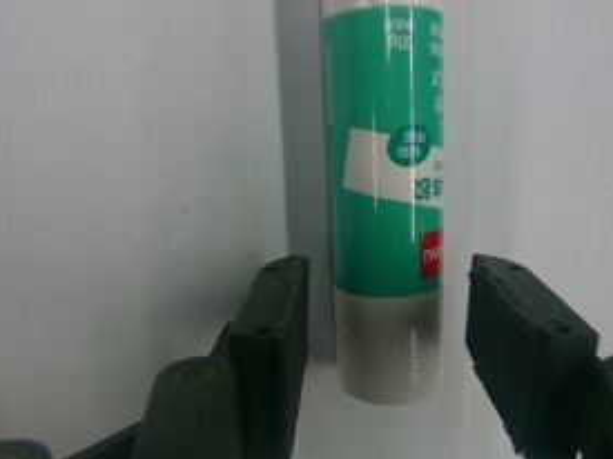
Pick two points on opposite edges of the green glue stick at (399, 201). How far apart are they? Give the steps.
Actual size ≈ 2.3 cm
Endpoints: (331, 203), (442, 201)
Size in pixels = √((442 - 331)² + (203 - 201)²) = 111 px
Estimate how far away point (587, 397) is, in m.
0.071
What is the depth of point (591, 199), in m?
0.156
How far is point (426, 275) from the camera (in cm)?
10.3
